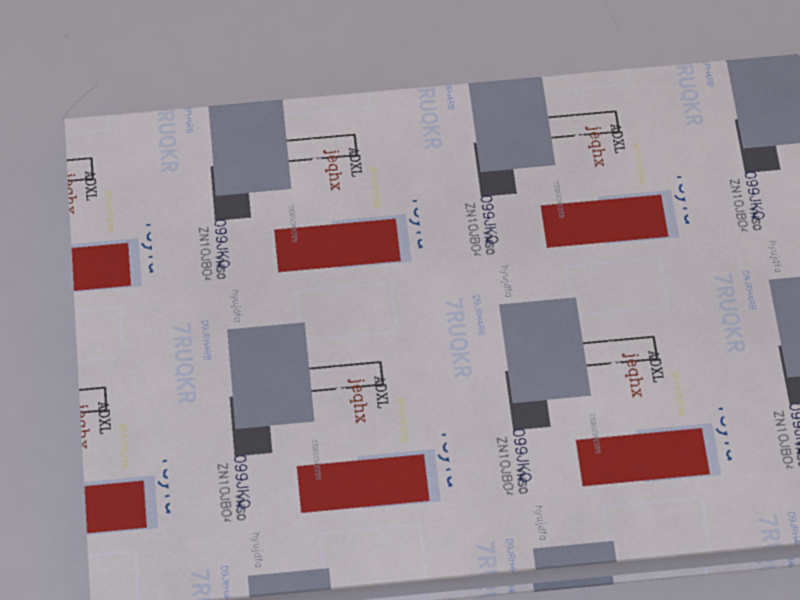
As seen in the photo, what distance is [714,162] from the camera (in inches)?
25.56

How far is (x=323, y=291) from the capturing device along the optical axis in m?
0.633

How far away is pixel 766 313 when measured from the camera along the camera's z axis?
24.79 inches

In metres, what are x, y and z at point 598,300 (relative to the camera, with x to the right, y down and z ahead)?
(0.042, 0.000, 0.632)

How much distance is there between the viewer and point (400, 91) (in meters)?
0.660

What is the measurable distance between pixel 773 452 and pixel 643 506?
1.17 inches

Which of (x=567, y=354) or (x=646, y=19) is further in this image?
(x=646, y=19)

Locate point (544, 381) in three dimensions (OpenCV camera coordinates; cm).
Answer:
(3.0, 1.7, 62.2)

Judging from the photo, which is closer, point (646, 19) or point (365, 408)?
point (365, 408)

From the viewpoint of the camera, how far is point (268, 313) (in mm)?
631

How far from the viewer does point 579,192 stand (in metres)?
0.646

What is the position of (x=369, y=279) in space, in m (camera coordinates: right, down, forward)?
(-0.006, -0.004, 0.635)

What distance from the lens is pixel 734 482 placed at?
1.999 feet

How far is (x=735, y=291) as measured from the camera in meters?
0.633

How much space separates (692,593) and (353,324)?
9.0 cm

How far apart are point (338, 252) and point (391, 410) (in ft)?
0.131

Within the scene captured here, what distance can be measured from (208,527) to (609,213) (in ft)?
0.367

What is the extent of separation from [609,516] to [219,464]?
8.0cm

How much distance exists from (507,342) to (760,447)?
0.057 metres

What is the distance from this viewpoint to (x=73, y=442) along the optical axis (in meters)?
0.628

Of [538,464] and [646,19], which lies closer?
[538,464]
